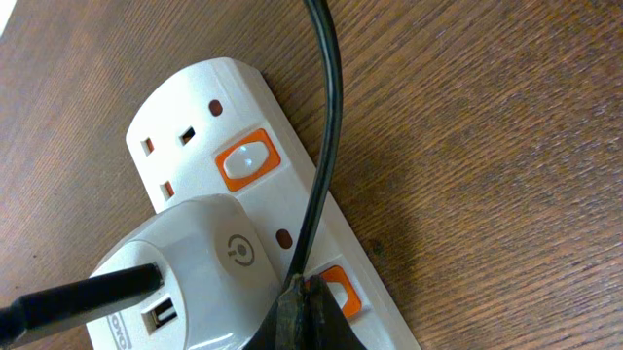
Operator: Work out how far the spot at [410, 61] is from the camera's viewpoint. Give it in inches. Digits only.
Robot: 4.3
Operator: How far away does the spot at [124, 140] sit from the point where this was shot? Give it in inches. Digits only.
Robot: 7.5
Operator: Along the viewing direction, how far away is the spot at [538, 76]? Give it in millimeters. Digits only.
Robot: 92
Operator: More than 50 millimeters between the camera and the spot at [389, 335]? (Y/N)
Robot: Y
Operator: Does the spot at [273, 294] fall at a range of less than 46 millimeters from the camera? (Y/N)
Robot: N
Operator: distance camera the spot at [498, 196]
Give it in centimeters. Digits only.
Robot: 9.8
